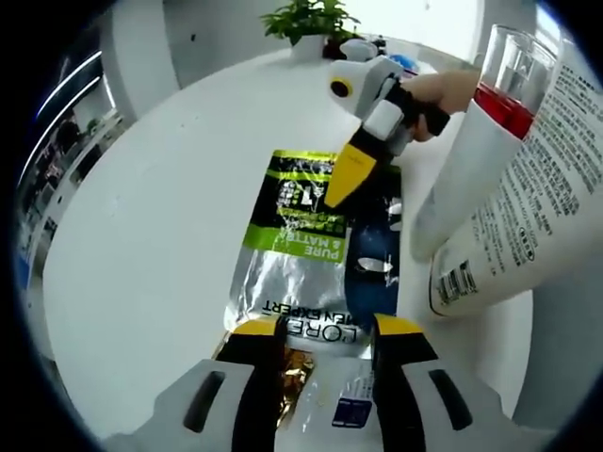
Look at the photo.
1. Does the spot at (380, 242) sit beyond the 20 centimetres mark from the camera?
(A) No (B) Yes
(A)
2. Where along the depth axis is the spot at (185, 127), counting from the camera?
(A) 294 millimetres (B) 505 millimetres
(A)
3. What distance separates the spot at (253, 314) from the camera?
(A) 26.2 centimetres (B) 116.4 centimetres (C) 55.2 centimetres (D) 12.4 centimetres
(D)
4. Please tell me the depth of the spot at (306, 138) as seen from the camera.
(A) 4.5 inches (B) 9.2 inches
(B)
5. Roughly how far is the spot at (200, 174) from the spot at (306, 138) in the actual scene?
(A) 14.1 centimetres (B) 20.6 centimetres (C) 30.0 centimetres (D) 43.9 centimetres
(A)
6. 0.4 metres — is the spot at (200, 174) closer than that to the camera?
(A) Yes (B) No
(A)
